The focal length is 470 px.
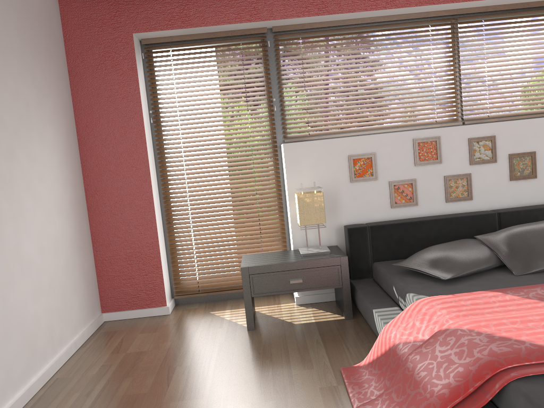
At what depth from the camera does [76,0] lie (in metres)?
3.38

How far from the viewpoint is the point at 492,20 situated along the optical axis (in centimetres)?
365

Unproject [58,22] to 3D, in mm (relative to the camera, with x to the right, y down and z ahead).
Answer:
(-1516, -1293, 3348)

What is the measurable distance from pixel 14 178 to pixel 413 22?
9.84 ft

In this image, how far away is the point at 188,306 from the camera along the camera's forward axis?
375cm

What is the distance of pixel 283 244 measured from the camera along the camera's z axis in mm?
3764

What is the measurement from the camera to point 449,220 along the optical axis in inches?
131

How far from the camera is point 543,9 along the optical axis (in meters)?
3.70

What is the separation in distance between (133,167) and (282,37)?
4.99ft

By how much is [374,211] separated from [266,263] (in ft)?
3.11

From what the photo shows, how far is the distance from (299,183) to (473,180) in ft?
4.23

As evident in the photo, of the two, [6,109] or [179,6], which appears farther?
[179,6]

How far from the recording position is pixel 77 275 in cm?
323

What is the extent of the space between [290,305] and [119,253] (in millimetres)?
1348

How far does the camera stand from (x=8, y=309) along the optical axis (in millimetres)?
2335

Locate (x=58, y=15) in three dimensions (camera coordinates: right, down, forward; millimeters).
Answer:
(-1521, -1343, 3351)

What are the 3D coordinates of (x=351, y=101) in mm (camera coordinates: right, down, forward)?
(635, -817, 3745)

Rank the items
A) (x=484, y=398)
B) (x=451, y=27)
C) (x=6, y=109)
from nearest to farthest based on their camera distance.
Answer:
(x=484, y=398) < (x=6, y=109) < (x=451, y=27)

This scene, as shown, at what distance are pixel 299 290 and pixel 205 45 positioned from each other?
2.02m

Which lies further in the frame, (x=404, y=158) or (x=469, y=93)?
(x=469, y=93)

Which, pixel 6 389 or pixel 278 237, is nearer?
pixel 6 389

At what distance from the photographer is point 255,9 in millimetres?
3426

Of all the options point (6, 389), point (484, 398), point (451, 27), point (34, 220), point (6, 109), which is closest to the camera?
point (484, 398)
